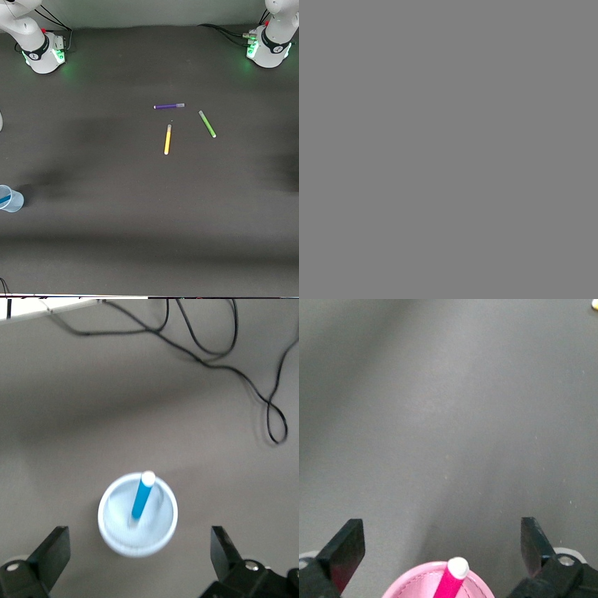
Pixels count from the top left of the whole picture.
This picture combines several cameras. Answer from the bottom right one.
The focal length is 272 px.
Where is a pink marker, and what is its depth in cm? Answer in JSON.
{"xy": [452, 581], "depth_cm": 19.1}
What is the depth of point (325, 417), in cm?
34.4
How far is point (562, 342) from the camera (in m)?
0.463
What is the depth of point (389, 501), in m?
0.305
